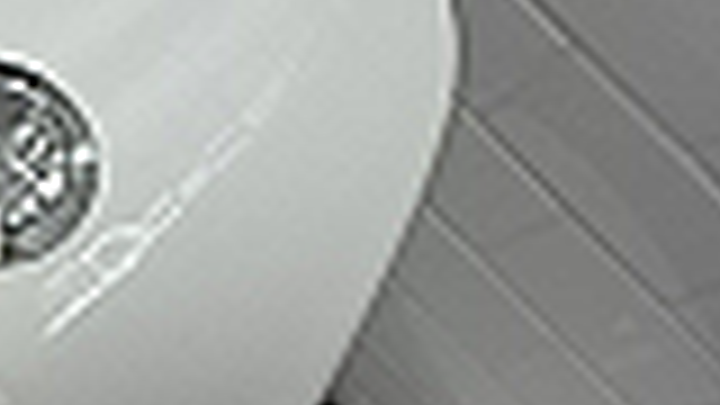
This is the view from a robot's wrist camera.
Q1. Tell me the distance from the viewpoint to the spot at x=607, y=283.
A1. approx. 49.5 cm

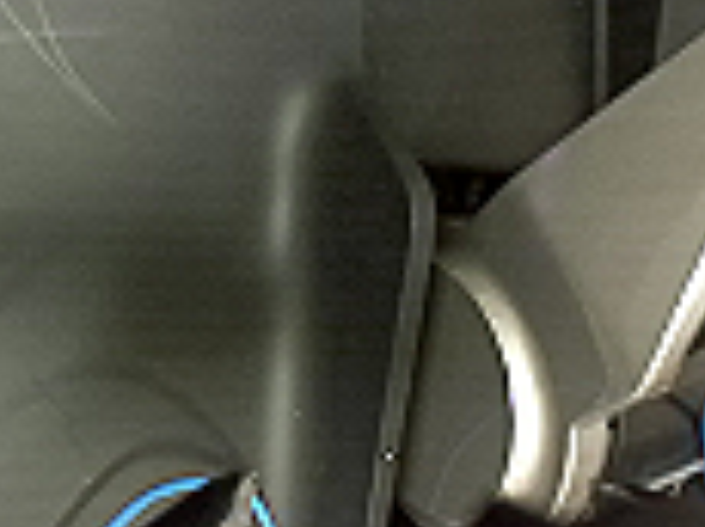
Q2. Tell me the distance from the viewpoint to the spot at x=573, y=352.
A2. approx. 16.7 cm

